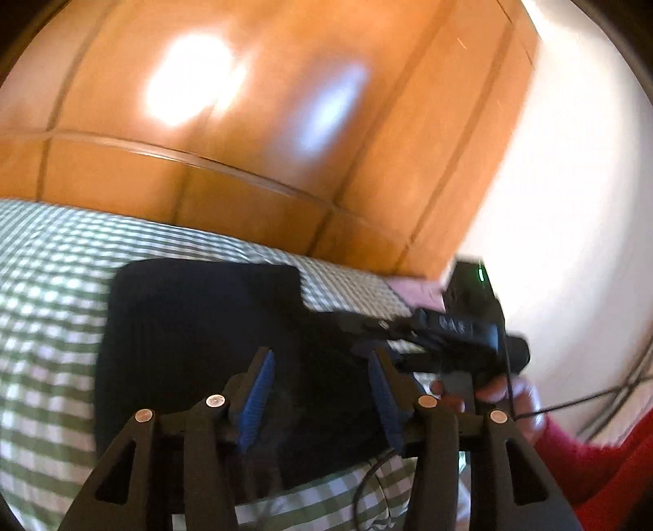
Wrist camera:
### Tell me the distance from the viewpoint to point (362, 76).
It's 47.6 cm away.

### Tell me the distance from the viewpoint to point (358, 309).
It's 53.0 cm away.

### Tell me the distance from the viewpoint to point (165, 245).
It's 37.5 cm away.

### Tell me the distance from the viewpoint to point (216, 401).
It's 7.5 cm away.

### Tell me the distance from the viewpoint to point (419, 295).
It's 70.8 cm away.

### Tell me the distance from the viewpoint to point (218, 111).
It's 40.3 cm away.

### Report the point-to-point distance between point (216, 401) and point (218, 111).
My estimate is 54.7 cm.

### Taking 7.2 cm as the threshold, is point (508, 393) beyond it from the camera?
yes

